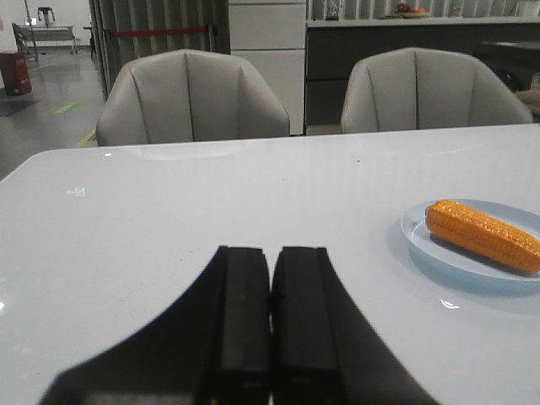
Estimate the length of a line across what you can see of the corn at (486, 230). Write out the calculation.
True span ≈ 4.3 cm
Endpoints: (477, 253), (492, 217)
Apparent span = √((492 - 477)² + (253 - 217)²) = 39 px
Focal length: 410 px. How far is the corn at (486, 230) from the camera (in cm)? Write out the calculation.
Depth = focal length × true span / apparent span = 410 × 4.3 / 39 = 45.2 cm
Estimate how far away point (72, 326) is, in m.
0.370
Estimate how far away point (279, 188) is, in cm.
65.5
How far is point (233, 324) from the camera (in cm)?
8.3
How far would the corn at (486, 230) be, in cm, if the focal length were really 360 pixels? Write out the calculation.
Depth = focal length × true span / apparent span = 360 × 4.3 / 39 = 39.7 cm
